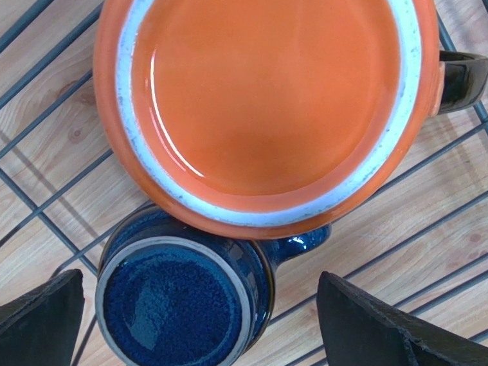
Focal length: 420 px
Prompt: After turning the picture upside down, would the blue mug at (176, 309) end up nearer the top edge than the orange mug at (267, 91)?
Response: yes

Prompt: To shift a zoomed-in viewing window from the orange mug at (267, 91) over to the blue mug at (176, 309), would the window move right or left?
Response: left

Prompt: From the camera's perspective, is 'to the right of the blue mug at (176, 309)' a wrong description of where the orange mug at (267, 91) is?
Response: no

